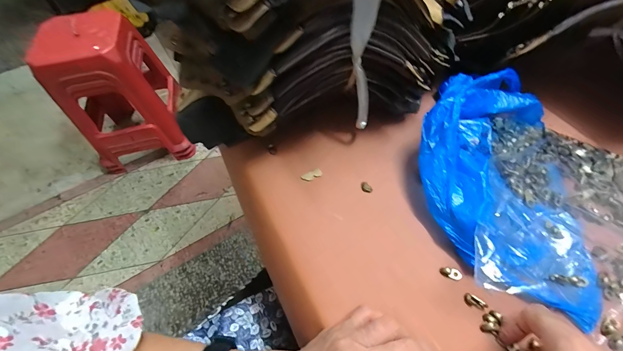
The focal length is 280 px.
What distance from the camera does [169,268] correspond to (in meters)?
1.093

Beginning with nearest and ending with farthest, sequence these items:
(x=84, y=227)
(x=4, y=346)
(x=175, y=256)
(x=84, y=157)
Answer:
(x=4, y=346) → (x=175, y=256) → (x=84, y=227) → (x=84, y=157)

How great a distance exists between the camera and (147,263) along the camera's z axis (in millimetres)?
1125

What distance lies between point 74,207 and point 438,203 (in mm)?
1565

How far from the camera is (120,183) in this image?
135.9cm

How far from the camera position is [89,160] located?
4.817 ft

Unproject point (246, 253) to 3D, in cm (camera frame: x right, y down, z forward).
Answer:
(-25.2, 30.2, 110.1)

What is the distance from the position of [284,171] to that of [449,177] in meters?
0.178

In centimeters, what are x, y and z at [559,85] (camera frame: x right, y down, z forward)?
(40.1, -14.6, 45.7)

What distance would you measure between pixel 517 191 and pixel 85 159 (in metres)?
1.802

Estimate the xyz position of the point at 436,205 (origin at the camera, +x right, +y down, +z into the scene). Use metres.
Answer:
(0.122, 0.029, 0.275)

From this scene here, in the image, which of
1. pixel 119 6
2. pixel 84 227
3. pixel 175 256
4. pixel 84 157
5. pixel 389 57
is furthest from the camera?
pixel 119 6

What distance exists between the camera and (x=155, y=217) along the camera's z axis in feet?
4.039

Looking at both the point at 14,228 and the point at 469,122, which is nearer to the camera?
the point at 469,122

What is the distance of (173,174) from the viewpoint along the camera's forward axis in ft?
4.575

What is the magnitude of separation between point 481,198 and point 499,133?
0.136 meters

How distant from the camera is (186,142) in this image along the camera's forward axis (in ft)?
4.493

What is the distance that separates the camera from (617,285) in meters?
0.258

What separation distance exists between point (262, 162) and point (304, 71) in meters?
0.121

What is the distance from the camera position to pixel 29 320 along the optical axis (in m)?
0.218

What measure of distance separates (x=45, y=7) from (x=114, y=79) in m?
1.305

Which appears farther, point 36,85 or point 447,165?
point 36,85

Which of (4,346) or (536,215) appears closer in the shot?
(4,346)
